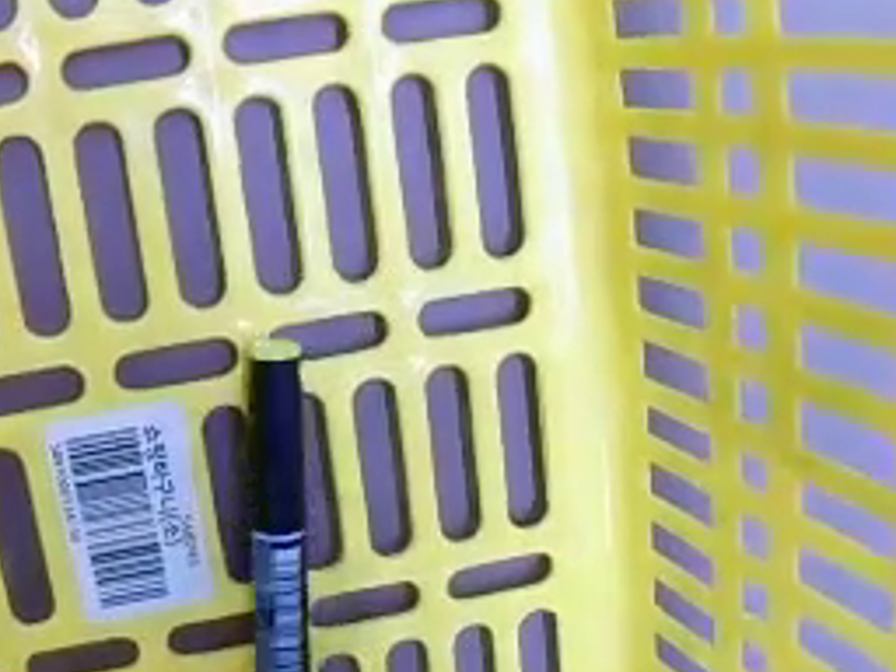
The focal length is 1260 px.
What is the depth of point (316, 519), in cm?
23.7
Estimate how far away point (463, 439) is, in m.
0.239
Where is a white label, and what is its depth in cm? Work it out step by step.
Position in the image: (120, 463)
Endpoints: (112, 416), (151, 612)
Size in the image = sqrt((151 - 112)**2 + (612 - 416)**2) = 200 px
Real size ~ 3.8 cm
Distance = focal length * real size / size in the image = 1260 * 3.8 / 200 = 23.9 cm
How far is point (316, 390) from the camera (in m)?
0.228
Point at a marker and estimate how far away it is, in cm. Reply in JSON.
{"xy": [278, 365], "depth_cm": 21.4}
